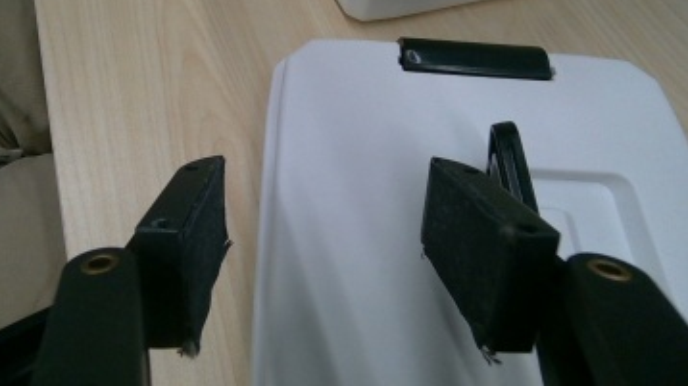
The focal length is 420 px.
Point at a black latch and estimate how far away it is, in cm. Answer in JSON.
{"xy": [475, 56], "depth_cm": 18.2}
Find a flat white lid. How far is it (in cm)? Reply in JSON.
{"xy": [358, 144], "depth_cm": 16.3}
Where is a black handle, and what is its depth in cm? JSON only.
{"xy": [504, 160], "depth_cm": 11.8}
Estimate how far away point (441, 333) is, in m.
0.137
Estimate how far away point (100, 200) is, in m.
0.176
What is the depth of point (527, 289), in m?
0.070
